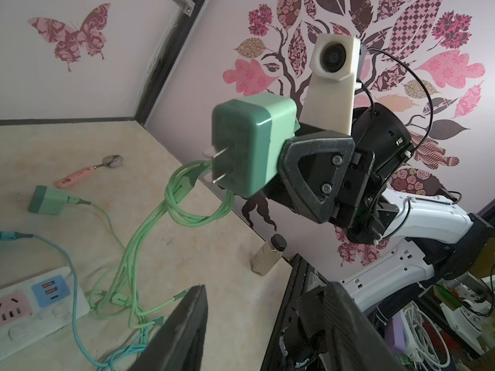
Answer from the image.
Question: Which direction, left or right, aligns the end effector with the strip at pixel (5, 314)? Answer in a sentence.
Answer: To center on the strip at pixel (5, 314), the arm must translate left.

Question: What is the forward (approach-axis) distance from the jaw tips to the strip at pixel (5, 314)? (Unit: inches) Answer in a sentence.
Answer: Depth-wise, along the approach, the strip at pixel (5, 314) lies in front of the fingers by 4.7 inches.

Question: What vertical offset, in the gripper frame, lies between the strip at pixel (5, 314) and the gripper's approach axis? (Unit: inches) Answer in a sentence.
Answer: In the tool frame, the strip at pixel (5, 314)'s up/down displacement from the approach line is 7.7 inches down.

